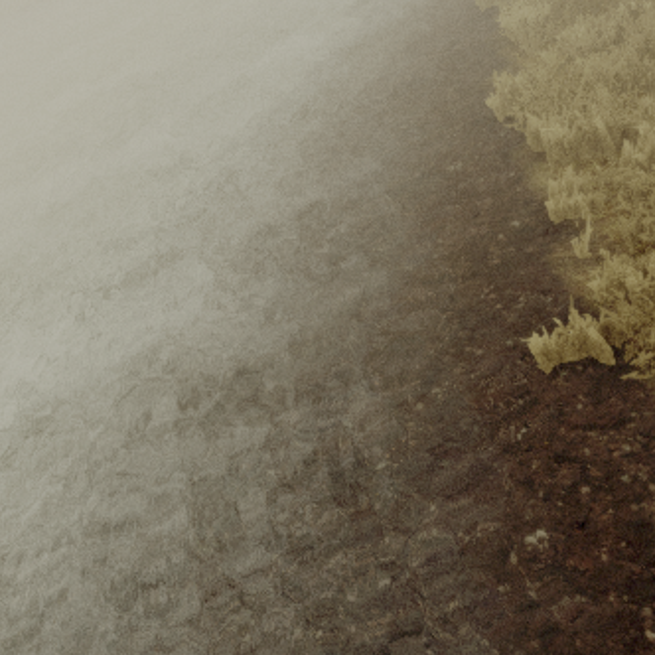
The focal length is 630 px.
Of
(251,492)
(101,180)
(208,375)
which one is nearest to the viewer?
(251,492)

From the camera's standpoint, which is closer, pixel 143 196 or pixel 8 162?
pixel 143 196

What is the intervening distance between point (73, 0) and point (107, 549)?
28965 mm

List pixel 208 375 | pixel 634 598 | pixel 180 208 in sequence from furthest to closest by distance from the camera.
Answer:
pixel 180 208
pixel 208 375
pixel 634 598

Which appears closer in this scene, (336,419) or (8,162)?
(336,419)

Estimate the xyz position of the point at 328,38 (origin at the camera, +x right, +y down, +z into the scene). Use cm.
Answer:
(-4, -466, 1055)

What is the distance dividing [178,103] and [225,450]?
8.54 m

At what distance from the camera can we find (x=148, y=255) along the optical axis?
7.56 meters

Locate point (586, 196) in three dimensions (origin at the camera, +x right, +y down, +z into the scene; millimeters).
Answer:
(1992, -1007, 5188)

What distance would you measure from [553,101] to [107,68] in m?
13.5

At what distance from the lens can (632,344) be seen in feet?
13.0

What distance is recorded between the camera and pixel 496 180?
590 cm

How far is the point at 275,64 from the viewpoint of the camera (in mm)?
10733

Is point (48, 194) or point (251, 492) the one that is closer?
point (251, 492)

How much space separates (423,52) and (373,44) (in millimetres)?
1225

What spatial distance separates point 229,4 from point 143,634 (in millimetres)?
15007

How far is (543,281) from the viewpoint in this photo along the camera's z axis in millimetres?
4766

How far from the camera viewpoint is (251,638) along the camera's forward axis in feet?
11.7

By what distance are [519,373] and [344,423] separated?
48.0 inches

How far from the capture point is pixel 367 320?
5.19 m

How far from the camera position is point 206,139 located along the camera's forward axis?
9560mm

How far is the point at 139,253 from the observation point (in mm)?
7698

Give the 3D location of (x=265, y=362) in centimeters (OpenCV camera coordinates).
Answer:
(-55, 30, 530)
